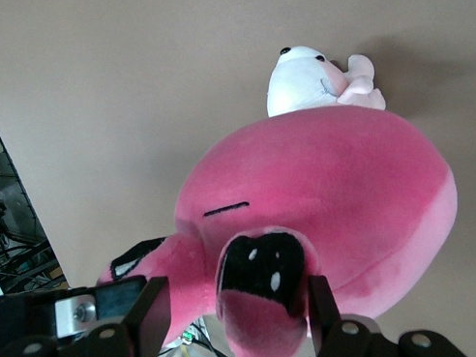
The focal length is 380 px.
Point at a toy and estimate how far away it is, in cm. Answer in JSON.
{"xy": [339, 193], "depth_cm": 18.0}
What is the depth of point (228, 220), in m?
0.189
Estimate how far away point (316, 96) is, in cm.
41.4
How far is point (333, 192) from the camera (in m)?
0.180
